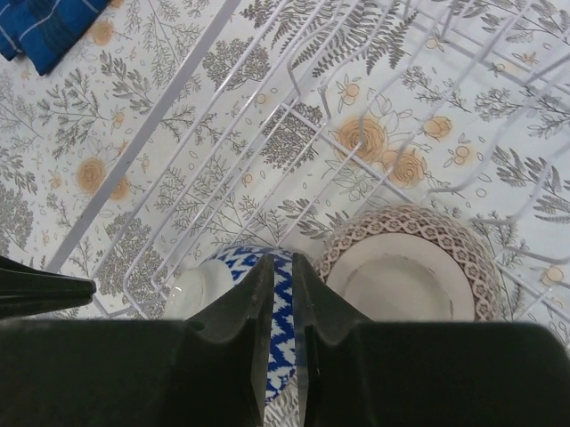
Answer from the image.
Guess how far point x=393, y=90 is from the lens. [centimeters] 27.2 centimeters
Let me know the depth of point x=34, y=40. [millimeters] 392 millimeters
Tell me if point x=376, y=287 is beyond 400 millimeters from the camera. no
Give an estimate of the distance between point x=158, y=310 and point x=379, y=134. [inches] 10.1 inches
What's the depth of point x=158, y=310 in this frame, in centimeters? 33.4 centimeters
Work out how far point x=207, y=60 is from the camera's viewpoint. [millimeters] 334 millimeters
